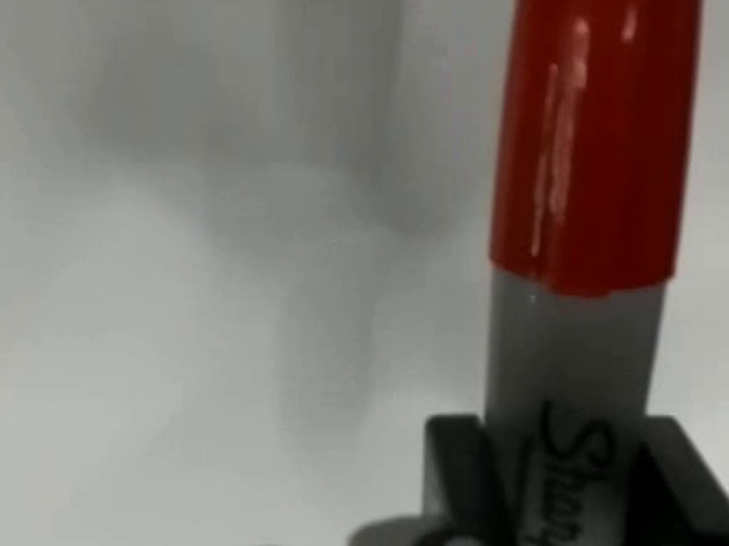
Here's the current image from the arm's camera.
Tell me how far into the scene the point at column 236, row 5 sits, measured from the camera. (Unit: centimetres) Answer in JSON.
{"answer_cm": 21}

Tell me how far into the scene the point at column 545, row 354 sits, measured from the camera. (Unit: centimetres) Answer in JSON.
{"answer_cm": 15}

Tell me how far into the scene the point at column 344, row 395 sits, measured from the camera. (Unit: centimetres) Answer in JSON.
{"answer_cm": 26}

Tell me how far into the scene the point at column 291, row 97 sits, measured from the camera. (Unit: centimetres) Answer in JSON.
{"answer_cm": 22}

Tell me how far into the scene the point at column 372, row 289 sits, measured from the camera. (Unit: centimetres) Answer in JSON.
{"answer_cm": 25}

